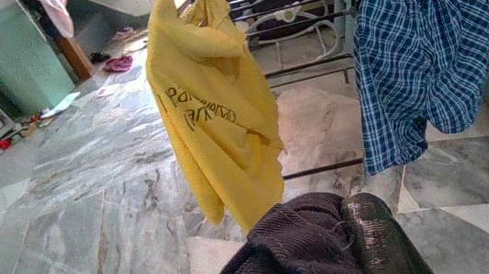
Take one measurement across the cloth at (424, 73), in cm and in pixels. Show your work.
Actual size ≈ 22.1 cm
Edges: (356, 73), (487, 73)
Apparent size = 487 - 356 = 131 px
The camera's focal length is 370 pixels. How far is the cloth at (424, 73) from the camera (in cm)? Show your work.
Distance from the camera = focal length * actual size / apparent size = 370 * 22.1 / 131 = 62.4 cm
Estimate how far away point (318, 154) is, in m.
1.329
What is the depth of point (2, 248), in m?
1.346
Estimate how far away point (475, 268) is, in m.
0.914
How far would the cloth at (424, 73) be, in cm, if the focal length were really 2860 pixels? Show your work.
Distance from the camera = focal length * actual size / apparent size = 2860 * 22.1 / 131 = 482.5 cm
